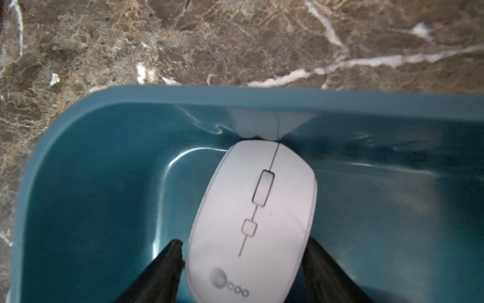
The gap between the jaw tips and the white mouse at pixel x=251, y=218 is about 2.8 cm.
